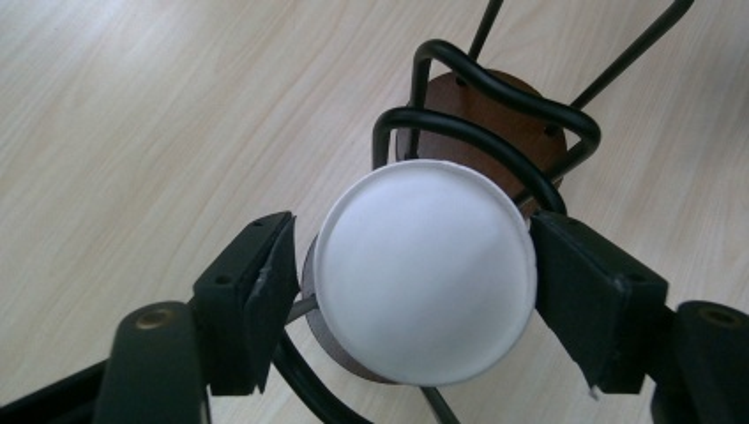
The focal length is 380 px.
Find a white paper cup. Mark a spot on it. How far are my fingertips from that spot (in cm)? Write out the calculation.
Where the fingertips would meet: pixel (407, 237), depth ≈ 11.4 cm
White paper cup: pixel (424, 257), depth ≈ 8.3 cm
Ahead = object depth − fingertip depth = 8.3 − 11.4 = -3.1 cm
Right of the fingertips ≈ 0.1 cm
Down from the fingertips ≈ 0.2 cm
Distance = √(ahead² + right² + down²) = √((-3.1)² + 0.1² + 0.2²) = 3.1 cm
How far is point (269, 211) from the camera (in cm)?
24.0
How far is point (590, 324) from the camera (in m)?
0.073
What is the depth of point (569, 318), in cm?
8.0
